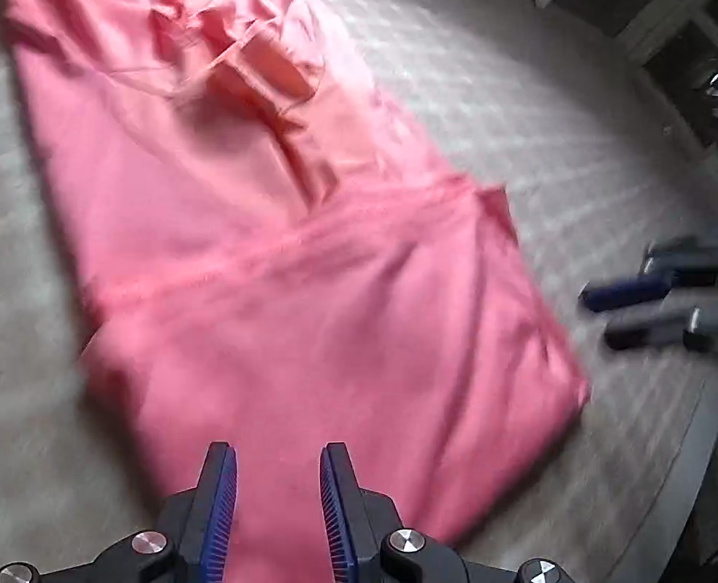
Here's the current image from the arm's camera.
[INFO] depth reading for the pink garment at 272,251 (centimeters): 18.9
[INFO] farther item, pixel 203,358 vs pixel 603,581: pixel 603,581
[INFO] sensor-to-pixel 335,336 distance (centimeters): 18.4
[INFO] distance from camera to pixel 81,428 (centimeters): 13.4
[INFO] camera range to pixel 51,112 (centimeters): 17.2
[INFO] pixel 322,10 range from camera (centimeters): 32.3
[INFO] pixel 132,576 distance to camera (centimeters): 5.5
[INFO] 3D dist the pink garment at 272,251 to pixel 81,428 (centimeters): 10.7
